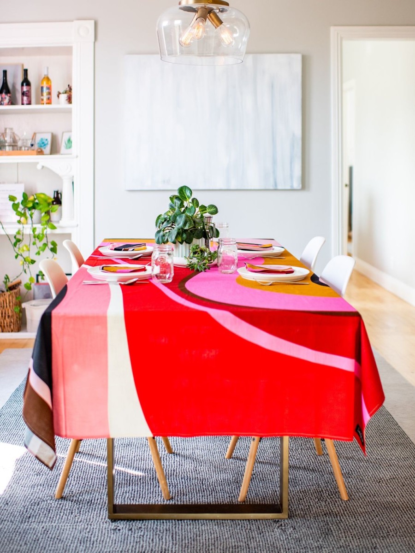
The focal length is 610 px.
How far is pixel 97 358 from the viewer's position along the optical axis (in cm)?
173

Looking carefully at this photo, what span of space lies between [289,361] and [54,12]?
370 centimetres

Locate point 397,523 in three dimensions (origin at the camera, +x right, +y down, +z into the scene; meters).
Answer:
(0.63, 0.82, 2.01)

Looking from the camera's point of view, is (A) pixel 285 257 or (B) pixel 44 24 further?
(B) pixel 44 24

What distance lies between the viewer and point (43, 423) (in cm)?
172

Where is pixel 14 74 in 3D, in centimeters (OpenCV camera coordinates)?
(-148, -155, 466)

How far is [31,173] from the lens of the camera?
483cm

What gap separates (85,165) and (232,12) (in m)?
2.39

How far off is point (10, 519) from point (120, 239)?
6.21 feet

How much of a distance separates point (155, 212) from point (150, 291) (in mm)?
2621

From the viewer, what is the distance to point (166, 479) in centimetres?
224

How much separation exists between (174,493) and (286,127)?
3.00 meters

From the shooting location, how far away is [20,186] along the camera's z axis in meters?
4.73

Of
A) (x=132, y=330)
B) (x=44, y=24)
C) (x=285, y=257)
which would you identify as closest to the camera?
(x=132, y=330)

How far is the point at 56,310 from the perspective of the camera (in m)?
1.74

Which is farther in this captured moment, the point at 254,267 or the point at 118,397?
the point at 254,267

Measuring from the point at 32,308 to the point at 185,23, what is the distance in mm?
2704

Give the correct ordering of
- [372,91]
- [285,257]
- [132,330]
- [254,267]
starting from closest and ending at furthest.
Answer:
[132,330] → [254,267] → [285,257] → [372,91]

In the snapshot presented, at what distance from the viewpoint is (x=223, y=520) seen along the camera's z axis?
2.04 meters

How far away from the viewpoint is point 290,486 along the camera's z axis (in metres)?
2.27

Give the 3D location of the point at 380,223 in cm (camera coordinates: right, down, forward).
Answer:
(185, -57, 650)

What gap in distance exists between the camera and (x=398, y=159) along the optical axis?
5.83 m

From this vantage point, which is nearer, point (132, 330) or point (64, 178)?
point (132, 330)
